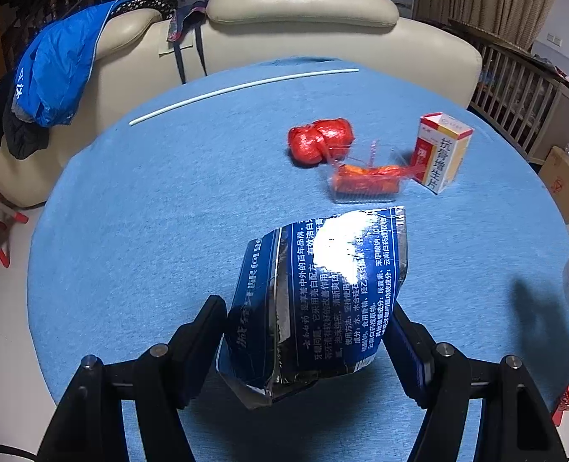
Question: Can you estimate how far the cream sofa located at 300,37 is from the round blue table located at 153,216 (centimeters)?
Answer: Approx. 61.8 centimeters

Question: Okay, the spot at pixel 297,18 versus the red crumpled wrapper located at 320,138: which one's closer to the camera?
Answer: The red crumpled wrapper located at 320,138

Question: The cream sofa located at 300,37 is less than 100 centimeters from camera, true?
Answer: Yes

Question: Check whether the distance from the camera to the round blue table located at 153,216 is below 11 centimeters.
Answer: No

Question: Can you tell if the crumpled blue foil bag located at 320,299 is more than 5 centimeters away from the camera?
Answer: Yes

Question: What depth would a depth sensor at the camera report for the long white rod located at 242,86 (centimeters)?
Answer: Approx. 47.4 centimeters

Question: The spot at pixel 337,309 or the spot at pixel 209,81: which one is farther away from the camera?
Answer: The spot at pixel 209,81

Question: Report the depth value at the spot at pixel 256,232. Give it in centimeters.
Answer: Approx. 23.7 centimeters

